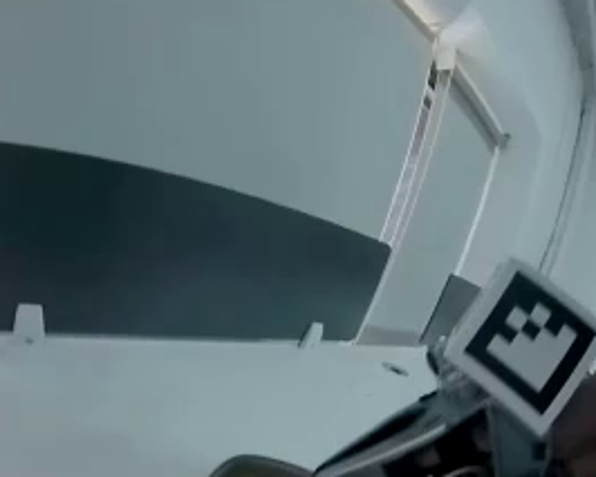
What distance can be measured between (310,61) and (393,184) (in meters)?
0.46

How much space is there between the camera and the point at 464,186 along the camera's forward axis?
158.3 cm

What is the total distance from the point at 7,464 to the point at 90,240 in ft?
0.94

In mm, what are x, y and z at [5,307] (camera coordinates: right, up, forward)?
(-356, -62, 314)

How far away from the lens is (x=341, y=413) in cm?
45.8

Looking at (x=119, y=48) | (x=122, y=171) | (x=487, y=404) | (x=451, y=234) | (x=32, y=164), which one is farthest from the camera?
(x=451, y=234)

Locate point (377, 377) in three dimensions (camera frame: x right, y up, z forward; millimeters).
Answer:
(172, -269, 663)

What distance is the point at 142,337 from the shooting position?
0.46 m

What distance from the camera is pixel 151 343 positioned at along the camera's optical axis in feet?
1.50

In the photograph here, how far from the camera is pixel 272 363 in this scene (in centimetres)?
54.6

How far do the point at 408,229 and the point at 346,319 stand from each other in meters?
0.67

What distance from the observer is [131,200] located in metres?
0.41

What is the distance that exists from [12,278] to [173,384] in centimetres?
24.7

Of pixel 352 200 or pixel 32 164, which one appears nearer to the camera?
pixel 32 164

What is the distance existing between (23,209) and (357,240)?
58.0 cm

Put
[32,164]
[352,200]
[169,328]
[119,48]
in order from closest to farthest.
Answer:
[32,164]
[169,328]
[119,48]
[352,200]

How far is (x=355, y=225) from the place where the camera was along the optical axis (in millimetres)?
1035

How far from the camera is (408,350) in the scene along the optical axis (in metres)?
0.99

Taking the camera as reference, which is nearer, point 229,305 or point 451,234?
point 229,305

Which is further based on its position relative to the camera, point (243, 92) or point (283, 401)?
point (243, 92)

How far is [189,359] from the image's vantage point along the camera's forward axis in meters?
0.45

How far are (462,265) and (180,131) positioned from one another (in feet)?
5.17

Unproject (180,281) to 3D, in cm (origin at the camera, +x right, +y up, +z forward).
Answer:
(-17.0, -5.7, 47.9)
